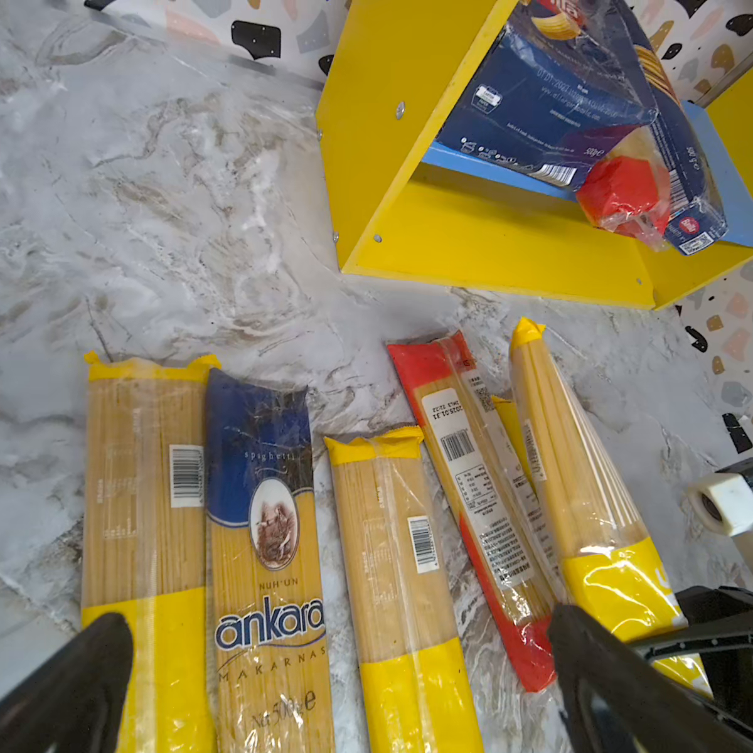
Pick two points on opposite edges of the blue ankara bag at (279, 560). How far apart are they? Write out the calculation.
True span ≈ 7.4 cm
Opposite edges: (212, 565), (319, 558)
Apparent span = √((319 − 212)² + (565 − 558)²) = 107 px
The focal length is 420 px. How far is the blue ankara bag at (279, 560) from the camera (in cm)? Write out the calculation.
Distance from the camera = focal length × true span / apparent span = 420 × 7.4 / 107 = 29.0 cm
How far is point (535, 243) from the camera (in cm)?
54.0
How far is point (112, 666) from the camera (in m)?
0.086
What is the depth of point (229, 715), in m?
0.238
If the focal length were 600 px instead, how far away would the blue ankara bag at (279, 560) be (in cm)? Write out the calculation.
Distance from the camera = focal length × true span / apparent span = 600 × 7.4 / 107 = 41.5 cm
